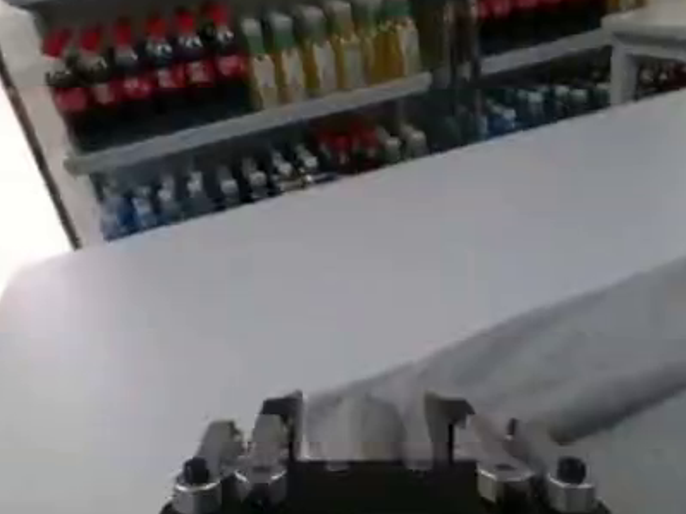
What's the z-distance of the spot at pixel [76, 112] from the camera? 48.6 inches
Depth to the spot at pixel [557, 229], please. 18.9 inches
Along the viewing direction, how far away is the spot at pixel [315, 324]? 16.3 inches
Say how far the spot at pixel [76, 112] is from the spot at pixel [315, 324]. 41.7 inches
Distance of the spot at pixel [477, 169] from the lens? 24.8 inches
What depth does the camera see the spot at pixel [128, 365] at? 16.0 inches
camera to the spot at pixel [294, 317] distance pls 16.8 inches
